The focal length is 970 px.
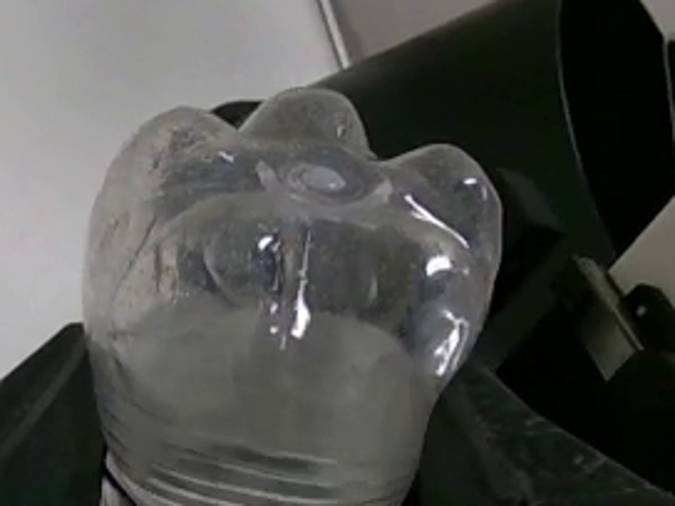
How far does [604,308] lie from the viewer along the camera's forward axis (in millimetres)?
190

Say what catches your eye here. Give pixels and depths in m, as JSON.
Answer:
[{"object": "dark-labelled bottle", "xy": [286, 306], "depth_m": 0.130}]

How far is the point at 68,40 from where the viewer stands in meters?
0.547

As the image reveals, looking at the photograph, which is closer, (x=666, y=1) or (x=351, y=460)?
(x=351, y=460)

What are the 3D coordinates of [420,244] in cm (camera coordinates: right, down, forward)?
(1.1, -0.1, 13.5)

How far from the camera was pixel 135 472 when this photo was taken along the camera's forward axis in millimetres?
136

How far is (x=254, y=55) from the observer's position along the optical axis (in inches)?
26.92

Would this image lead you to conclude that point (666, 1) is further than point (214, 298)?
Yes

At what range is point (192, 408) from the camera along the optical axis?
0.131 meters

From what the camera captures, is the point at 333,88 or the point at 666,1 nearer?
the point at 333,88

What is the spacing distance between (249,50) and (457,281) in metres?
0.569

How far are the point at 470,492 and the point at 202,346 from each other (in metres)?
0.050

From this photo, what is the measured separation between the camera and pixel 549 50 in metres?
0.440

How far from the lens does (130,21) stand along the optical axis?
23.25 inches

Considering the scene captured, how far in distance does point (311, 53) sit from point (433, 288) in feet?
2.070

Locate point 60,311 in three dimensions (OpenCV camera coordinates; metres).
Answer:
(-0.143, 0.030, 0.497)

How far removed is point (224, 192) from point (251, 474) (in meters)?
0.039

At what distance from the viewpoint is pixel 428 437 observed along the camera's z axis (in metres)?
0.122
